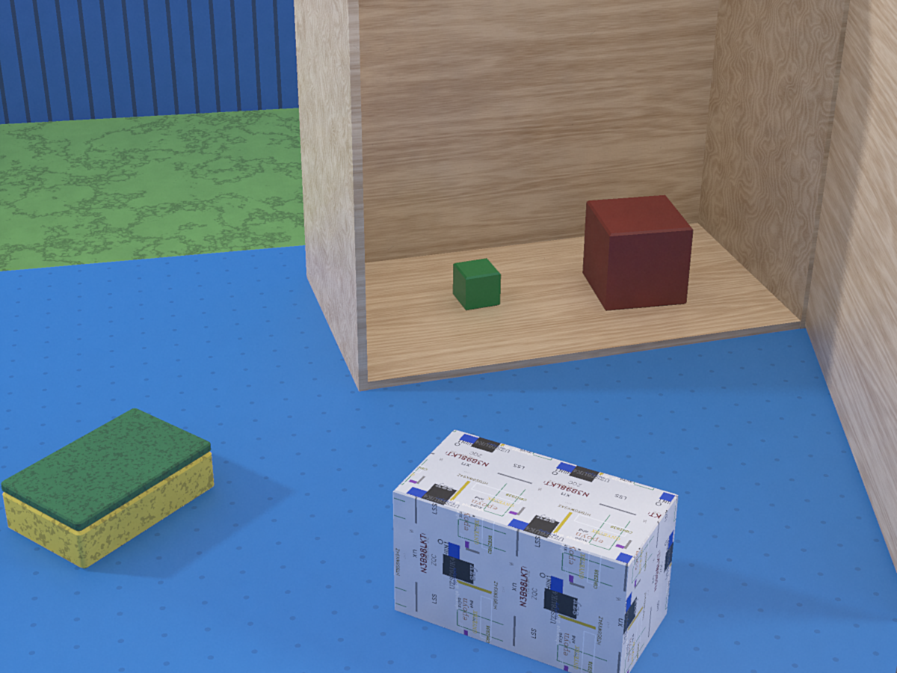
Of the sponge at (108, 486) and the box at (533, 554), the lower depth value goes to the box.
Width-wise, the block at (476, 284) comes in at 0.035 meters.
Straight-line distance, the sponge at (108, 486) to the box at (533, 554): 0.252 meters.
